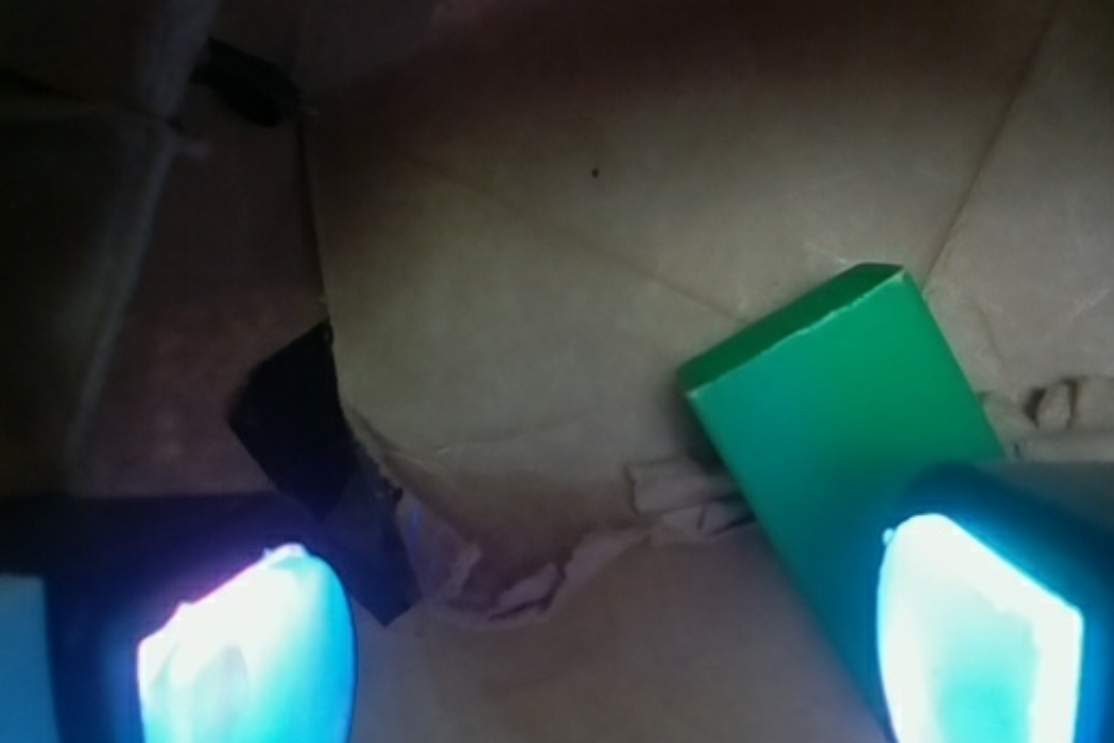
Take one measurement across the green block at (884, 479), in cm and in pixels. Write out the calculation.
Actual size: about 2.9 cm
Opposite edges: (774, 546), (986, 419)
Size in the image = sqrt((986 - 774)^2 + (546 - 419)^2) = 247 px
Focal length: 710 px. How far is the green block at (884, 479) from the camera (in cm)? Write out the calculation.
Distance from the camera = focal length * actual size / size in the image = 710 * 2.9 / 247 = 8.3 cm
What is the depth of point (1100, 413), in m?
0.093
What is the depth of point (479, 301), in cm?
11.5
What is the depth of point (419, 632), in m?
0.119
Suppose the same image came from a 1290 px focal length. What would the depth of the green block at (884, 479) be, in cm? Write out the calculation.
Distance from the camera = focal length * actual size / size in the image = 1290 * 2.9 / 247 = 15.1 cm
